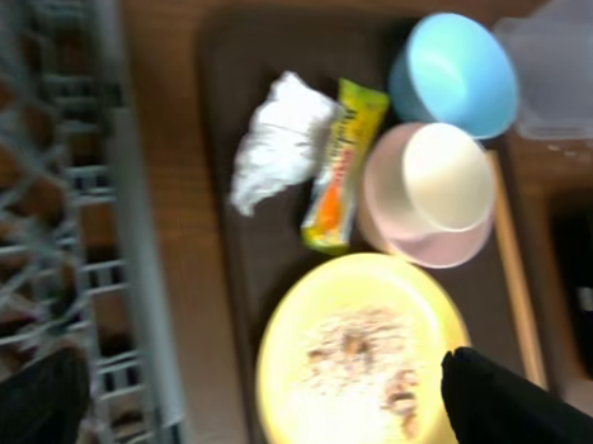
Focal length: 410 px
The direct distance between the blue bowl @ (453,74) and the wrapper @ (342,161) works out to 6.9in.
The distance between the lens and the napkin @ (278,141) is 12.8in.
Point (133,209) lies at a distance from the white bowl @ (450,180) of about 8.7in.
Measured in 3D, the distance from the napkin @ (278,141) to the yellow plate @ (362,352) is 7.1in.
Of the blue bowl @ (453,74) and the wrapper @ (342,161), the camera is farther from the blue bowl.
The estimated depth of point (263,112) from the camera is 12.7in.
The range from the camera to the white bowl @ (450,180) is 12.2in.
